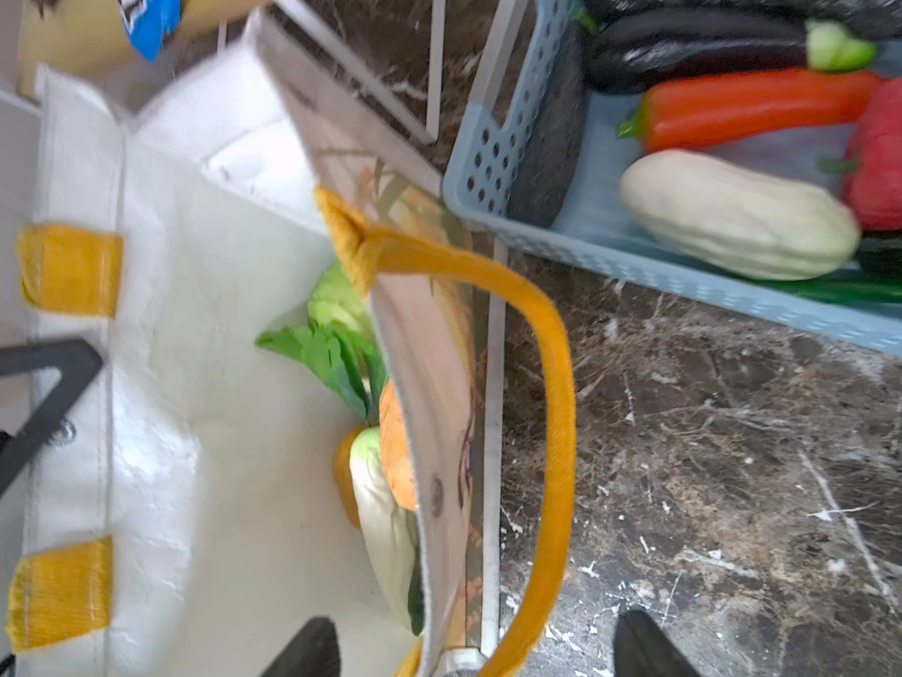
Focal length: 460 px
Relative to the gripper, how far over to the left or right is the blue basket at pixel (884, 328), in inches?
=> right by 6.9 inches
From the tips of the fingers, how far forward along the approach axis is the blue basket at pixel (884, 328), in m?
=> 0.119 meters
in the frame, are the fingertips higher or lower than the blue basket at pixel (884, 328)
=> lower
